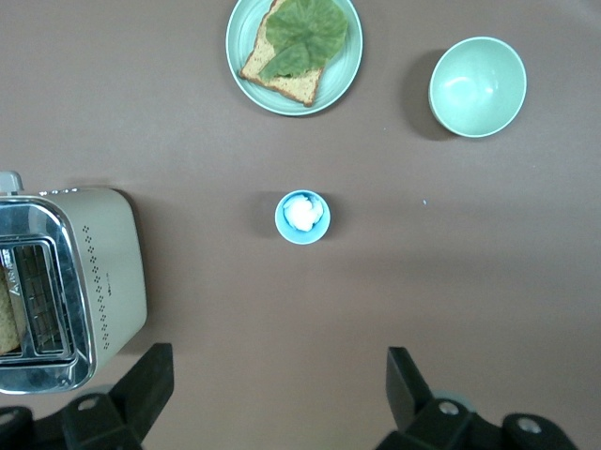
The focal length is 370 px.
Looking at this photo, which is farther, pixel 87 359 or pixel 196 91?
pixel 196 91

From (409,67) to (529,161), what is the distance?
243 mm

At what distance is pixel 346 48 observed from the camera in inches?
21.30

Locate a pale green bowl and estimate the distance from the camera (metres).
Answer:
[477, 86], 0.544 metres

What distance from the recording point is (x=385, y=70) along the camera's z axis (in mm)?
554

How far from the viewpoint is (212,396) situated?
0.654 metres

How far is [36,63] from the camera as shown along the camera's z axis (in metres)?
0.558

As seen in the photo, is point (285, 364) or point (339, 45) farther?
point (285, 364)

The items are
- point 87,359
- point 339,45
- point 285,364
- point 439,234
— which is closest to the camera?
point 87,359

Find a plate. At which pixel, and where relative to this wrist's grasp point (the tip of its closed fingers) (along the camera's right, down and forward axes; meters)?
[244,28], offset (-0.077, -0.360, 0.371)

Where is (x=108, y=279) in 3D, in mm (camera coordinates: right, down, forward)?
(-265, 69, 492)

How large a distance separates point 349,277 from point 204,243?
0.820ft

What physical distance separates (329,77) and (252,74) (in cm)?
11.6

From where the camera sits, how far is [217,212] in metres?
0.596

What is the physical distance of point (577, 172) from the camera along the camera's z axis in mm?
577

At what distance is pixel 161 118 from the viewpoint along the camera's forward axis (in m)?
0.571

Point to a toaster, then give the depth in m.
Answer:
(113,272), 0.503 m

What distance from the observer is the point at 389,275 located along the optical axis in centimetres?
61.1

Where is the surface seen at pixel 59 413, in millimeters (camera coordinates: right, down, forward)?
(-71, 54, 105)

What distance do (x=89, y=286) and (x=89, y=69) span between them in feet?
1.125
